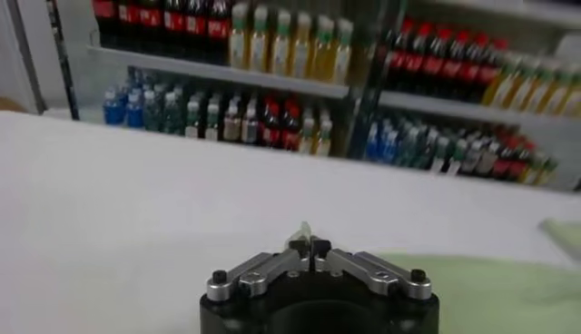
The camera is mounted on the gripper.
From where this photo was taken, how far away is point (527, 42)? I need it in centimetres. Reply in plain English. Point (527, 42) sits 134.1 cm from the camera.
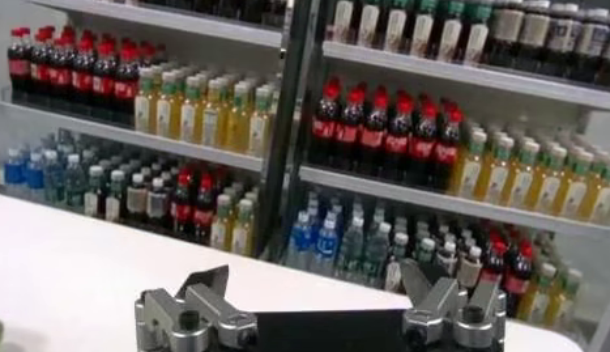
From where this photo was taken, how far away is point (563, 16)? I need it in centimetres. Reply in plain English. Point (563, 16) sits 113.1 cm from the camera.
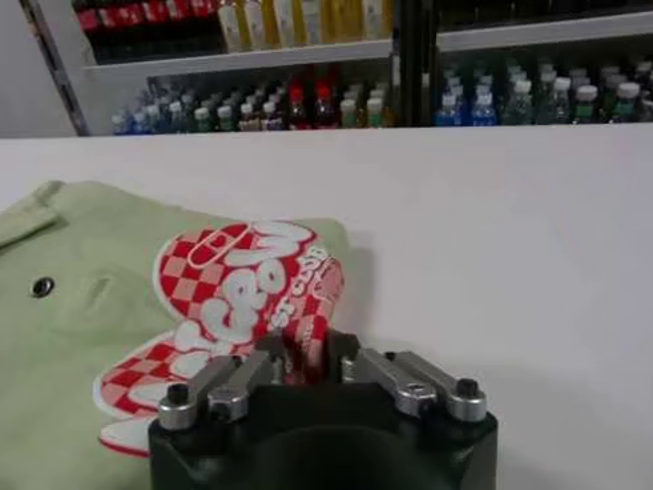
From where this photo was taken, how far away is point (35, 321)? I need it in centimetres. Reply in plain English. Point (35, 321) sits 25.9 cm from the camera.
